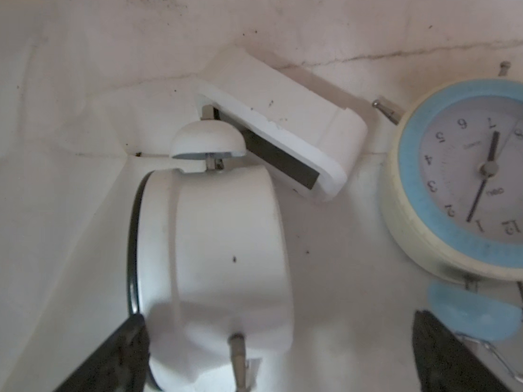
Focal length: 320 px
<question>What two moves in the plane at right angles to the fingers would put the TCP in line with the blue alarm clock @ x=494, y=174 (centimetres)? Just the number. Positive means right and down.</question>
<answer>8.8, -2.1</answer>
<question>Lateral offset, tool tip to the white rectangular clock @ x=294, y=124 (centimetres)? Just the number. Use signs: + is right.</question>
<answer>0.7</answer>
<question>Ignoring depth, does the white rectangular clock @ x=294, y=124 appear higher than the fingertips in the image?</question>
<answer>yes</answer>
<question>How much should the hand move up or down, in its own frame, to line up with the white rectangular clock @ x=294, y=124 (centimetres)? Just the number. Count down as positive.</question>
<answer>-3.2</answer>
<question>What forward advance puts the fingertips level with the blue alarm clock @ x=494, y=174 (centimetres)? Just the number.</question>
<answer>5.0</answer>
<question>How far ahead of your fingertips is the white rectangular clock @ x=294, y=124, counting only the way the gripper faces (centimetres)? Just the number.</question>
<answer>7.2</answer>
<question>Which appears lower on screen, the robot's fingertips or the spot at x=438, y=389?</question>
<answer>the spot at x=438, y=389</answer>
